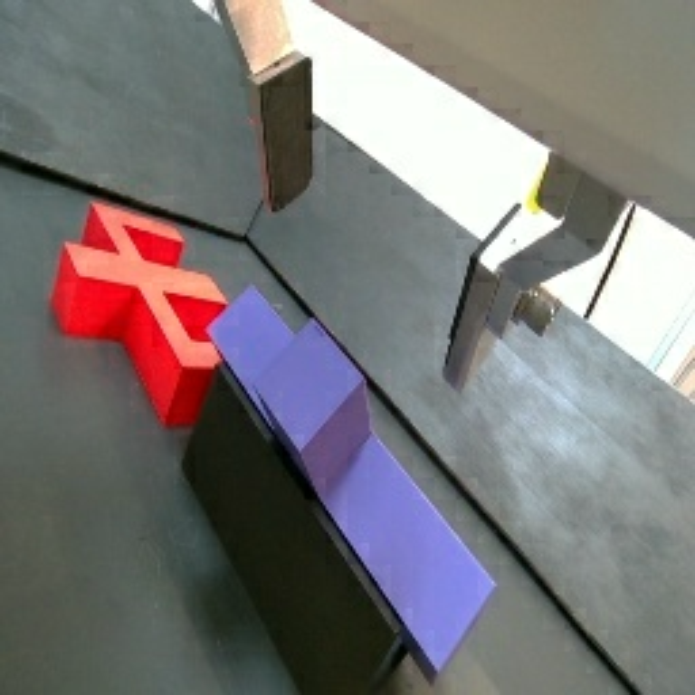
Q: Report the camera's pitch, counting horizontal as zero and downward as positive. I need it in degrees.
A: approximately 17 degrees
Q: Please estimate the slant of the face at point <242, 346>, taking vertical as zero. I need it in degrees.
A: approximately 37 degrees
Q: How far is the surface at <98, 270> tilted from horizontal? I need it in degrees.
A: approximately 1 degree
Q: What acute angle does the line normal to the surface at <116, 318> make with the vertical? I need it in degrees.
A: approximately 89 degrees
